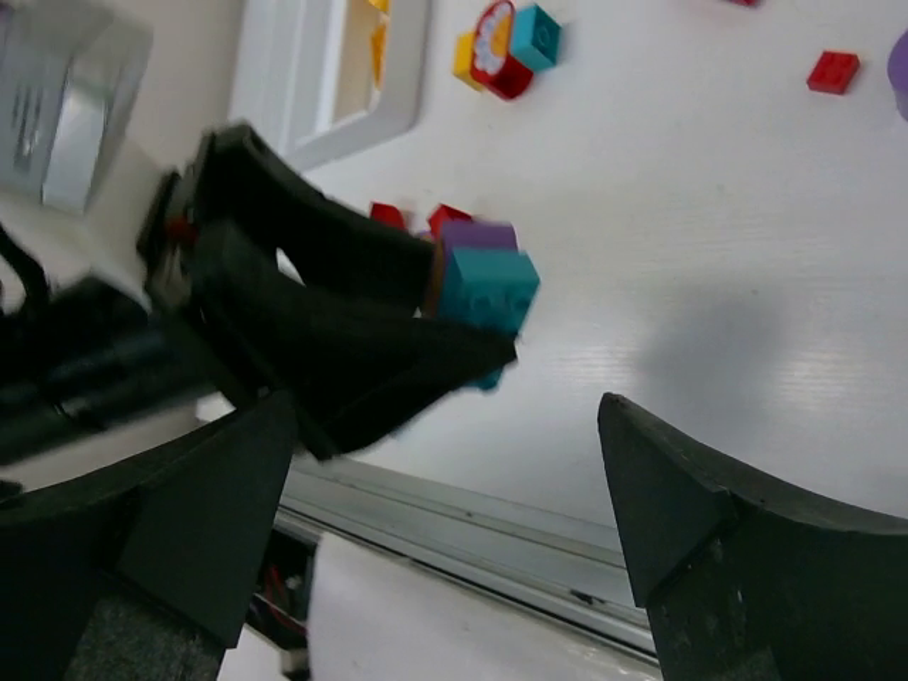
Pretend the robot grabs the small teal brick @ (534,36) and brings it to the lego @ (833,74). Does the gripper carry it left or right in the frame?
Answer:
right
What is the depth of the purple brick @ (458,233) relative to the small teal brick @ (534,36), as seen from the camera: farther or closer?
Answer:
closer
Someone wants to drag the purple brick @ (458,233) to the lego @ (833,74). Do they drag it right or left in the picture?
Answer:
right
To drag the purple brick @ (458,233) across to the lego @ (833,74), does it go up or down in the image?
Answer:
up
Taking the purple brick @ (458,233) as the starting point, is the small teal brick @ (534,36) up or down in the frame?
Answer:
up
